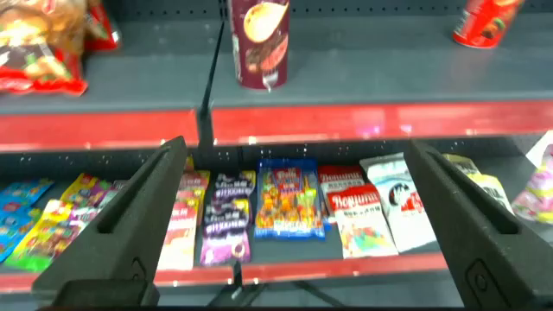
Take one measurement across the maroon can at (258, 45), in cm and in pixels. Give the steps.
Actual size ≈ 6.2 cm
Endpoints: (232, 45), (289, 45)
Size in the image = 289 − 232 = 57 px
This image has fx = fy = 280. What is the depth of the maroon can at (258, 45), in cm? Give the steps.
Distance from the camera = focal length × actual size / size in the image = 280 × 6.2 / 57 = 30.5 cm
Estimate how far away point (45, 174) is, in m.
0.776
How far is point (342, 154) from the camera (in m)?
0.793
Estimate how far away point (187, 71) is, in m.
0.379
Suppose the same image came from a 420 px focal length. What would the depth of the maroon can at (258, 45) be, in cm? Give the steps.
Distance from the camera = focal length × actual size / size in the image = 420 × 6.2 / 57 = 45.7 cm
